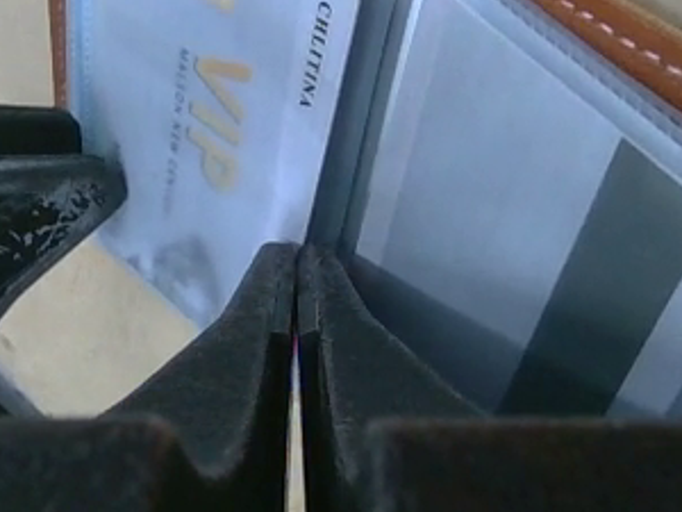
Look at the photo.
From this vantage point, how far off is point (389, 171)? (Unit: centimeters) 12.8 cm
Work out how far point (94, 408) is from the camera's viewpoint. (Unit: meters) 0.265 m
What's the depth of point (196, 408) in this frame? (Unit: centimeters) 8.2 cm
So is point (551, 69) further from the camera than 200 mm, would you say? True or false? false
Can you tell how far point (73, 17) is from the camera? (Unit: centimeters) 16.3 cm
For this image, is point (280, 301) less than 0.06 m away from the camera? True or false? false
